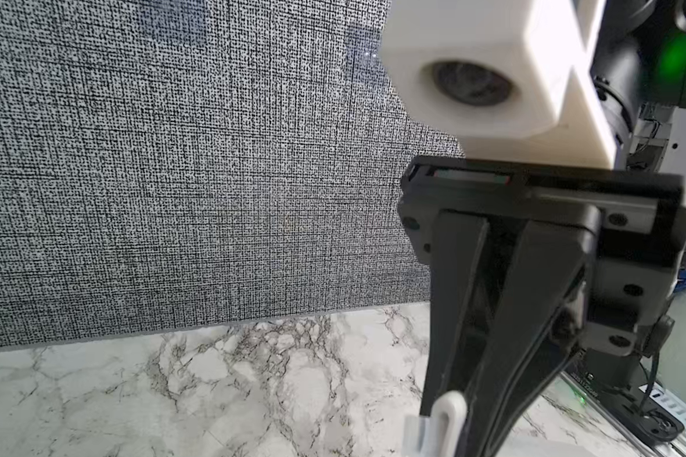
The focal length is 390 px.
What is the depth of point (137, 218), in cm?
49.0
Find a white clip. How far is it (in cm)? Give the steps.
Position in the image: (431, 434)
Edge pixels: (403, 439), (455, 451)
Size in pixels = √((455 − 403)² + (451 − 439)²) = 53 px
True size ≈ 1.4 cm
Distance = focal length × true size / size in pixels = 390 × 1.4 / 53 = 10.3 cm
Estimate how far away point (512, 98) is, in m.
0.080
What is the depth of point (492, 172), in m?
0.133
